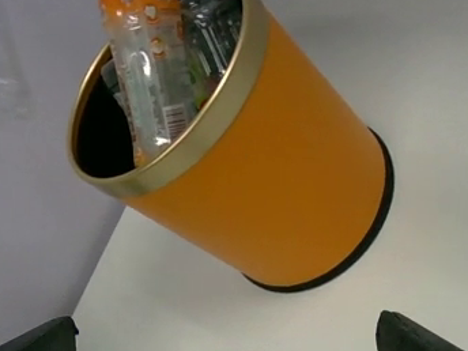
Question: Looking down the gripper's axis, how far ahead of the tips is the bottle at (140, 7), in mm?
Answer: About 342 millimeters, forward only.

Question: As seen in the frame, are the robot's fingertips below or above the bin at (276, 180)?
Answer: In the frame, the robot's fingertips are below the bin at (276, 180).

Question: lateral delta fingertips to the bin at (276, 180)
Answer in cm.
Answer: For the bin at (276, 180): 3.4 centimeters to the right.

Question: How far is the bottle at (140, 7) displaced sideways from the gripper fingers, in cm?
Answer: My estimate is 7.5 centimeters to the left.

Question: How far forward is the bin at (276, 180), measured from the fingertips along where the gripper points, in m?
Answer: Roughly 0.271 meters ahead of the tips.

